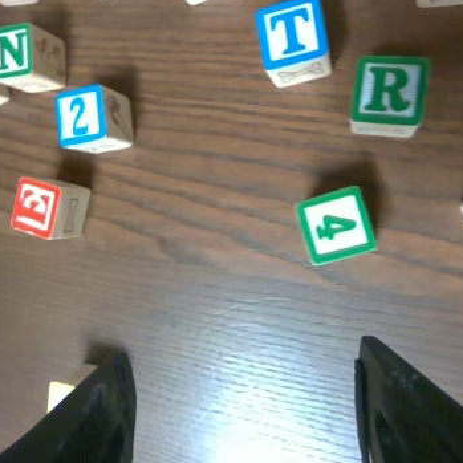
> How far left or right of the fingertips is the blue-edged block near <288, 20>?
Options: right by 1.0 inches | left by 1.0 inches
right by 1.0 inches
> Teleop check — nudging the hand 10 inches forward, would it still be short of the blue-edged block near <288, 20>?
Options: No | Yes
No
